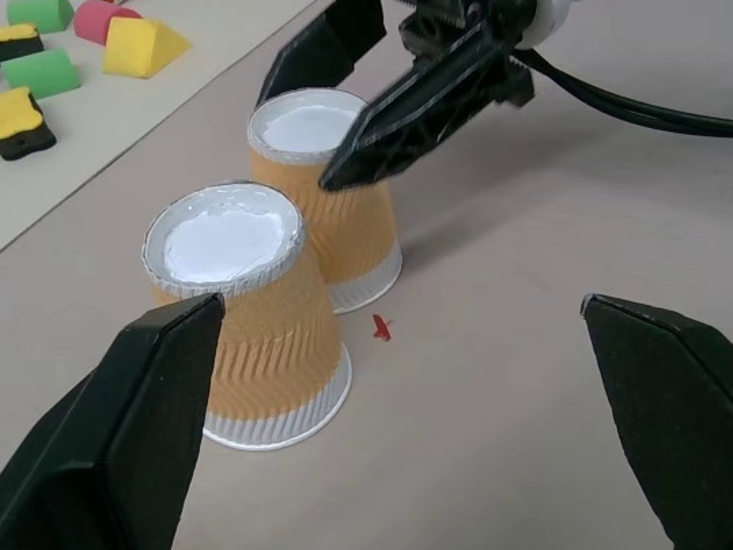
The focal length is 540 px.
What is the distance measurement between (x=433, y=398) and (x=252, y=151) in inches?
4.77

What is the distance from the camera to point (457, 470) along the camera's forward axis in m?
0.198

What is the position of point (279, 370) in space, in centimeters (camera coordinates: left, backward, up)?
(2.9, -18.0, -3.2)

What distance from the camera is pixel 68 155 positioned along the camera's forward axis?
1.165 feet

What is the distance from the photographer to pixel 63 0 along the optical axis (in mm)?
515

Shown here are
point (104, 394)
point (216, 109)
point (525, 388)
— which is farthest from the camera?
point (216, 109)

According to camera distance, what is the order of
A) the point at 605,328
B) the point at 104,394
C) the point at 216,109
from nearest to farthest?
the point at 104,394, the point at 605,328, the point at 216,109

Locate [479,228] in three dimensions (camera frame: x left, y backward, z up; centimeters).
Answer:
(-6.0, -28.9, 2.5)

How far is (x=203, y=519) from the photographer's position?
7.46 inches

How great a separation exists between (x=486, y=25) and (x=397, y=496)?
0.170 m

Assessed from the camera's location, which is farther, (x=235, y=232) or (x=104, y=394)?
(x=235, y=232)

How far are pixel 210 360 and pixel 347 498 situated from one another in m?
0.121

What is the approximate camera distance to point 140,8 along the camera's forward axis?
1.760 ft

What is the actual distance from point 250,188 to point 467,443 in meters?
0.124

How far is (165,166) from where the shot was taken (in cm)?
34.2

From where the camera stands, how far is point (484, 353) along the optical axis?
9.22 inches

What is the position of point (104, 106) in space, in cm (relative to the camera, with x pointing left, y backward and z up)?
(19.8, -40.0, 12.7)

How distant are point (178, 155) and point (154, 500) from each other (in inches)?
12.45

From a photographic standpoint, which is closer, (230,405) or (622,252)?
(230,405)

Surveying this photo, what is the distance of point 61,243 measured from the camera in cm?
29.7

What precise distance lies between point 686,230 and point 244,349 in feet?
0.785

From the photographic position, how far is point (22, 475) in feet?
0.187

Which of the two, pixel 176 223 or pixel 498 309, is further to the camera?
pixel 498 309
